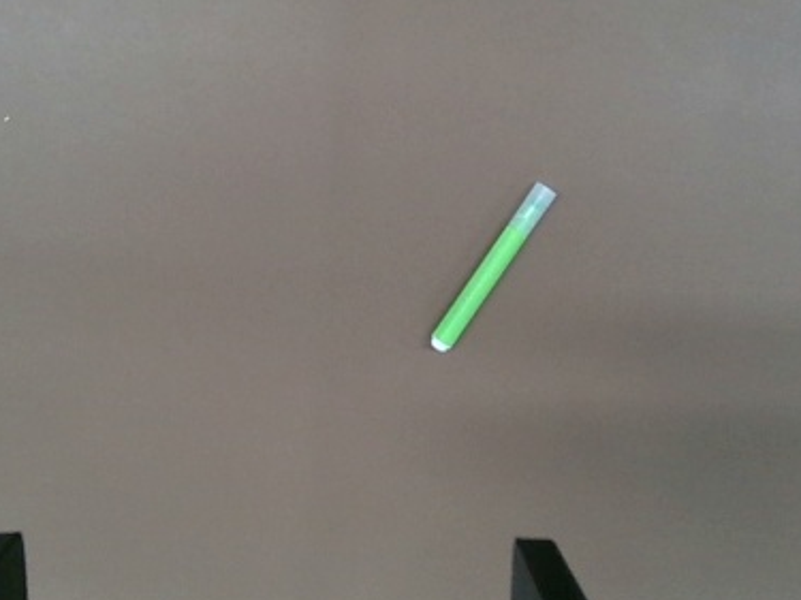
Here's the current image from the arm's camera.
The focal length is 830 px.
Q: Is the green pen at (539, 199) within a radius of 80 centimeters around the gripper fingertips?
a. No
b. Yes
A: b.
